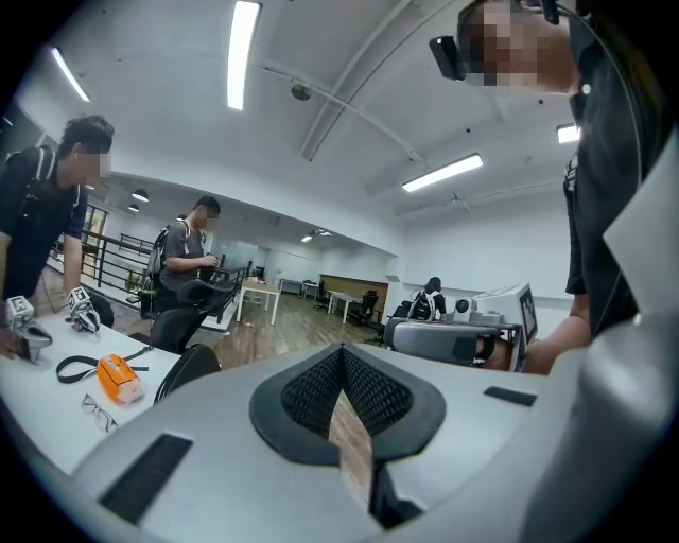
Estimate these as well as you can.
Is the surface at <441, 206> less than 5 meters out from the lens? yes
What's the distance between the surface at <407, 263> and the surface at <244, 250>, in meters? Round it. approximately 6.09 meters
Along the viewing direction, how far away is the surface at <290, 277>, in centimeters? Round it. approximately 628 centimeters
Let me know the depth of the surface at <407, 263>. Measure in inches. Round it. approximately 147 inches
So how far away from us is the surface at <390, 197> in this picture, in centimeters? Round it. approximately 350 centimeters
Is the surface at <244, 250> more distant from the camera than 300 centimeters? yes
